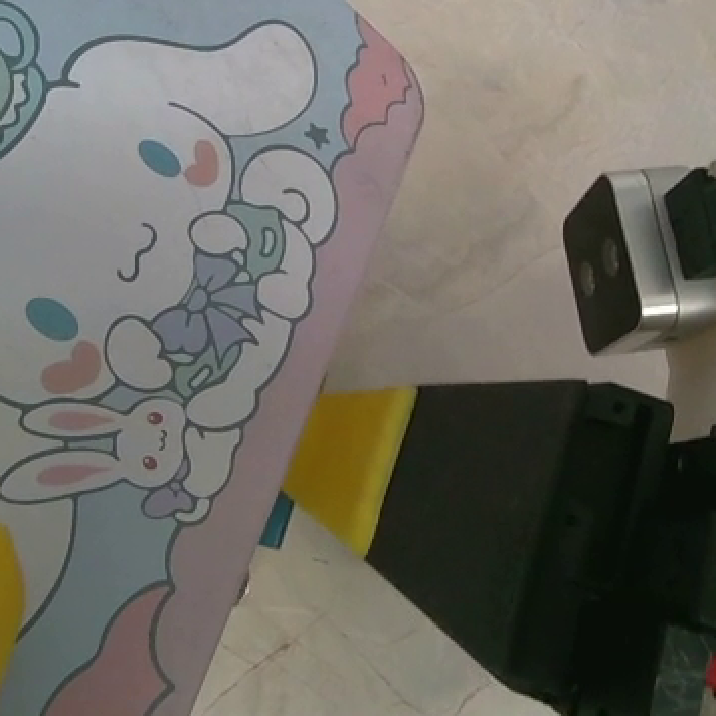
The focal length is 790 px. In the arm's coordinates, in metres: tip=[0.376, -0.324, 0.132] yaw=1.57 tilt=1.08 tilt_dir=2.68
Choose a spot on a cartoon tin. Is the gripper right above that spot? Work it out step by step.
Cartoon tin: pixel (43, 246)
Where the gripper would land: (214, 587)
Gap right in the image ≈ -0.034 m
Gap up in the image ≈ 0.047 m
Image right, in the arm's axes = (cos(yaw), sin(yaw)) = (cos(1.57), sin(1.57)) = (0.001, 1.000)
Image up, in the arm's axes = (-sin(yaw), cos(yaw)) = (-1.000, 0.001)
Move = gap right * image right + gap up * image up = -0.034 * (0.001, 1.000) + 0.047 * (-1.000, 0.001) = (-0.047, -0.034) m
Goal = tip + move = (0.376, -0.324) + (-0.047, -0.034) = (0.329, -0.358) m
Length of the move = sqrt((-0.047)^2 + (-0.034)^2) = 0.058 m
Lined up (within 0.02 m)? 0.058 >= 0.02, so no
